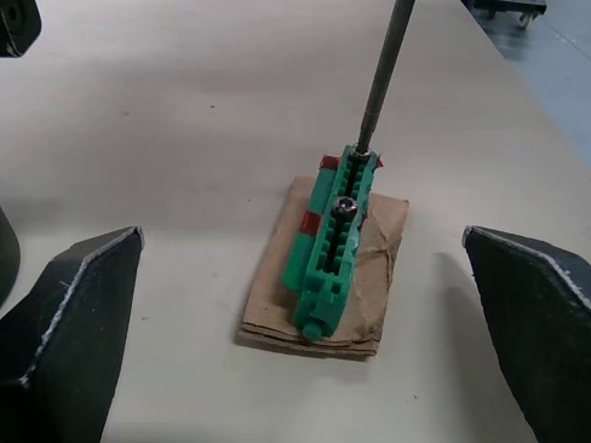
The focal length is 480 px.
Prompt: i need the depth for point x=283, y=116
Tell me briefly.
Response: Roughly 6.0 inches from the viewpoint.

Prompt: Camera distance of the tan rectangle located at x=380, y=257? Tell me briefly.
Response: About 4.4 inches.

Prompt: how much farther is point x=367, y=339 compared to point x=96, y=326
Tell me briefly.
Response: 0.9 inches more distance.

Prompt: In this image, which is closer: point x=517, y=364 or point x=182, y=61? Answer in a sentence.
Response: Point x=517, y=364 is the nearer one.

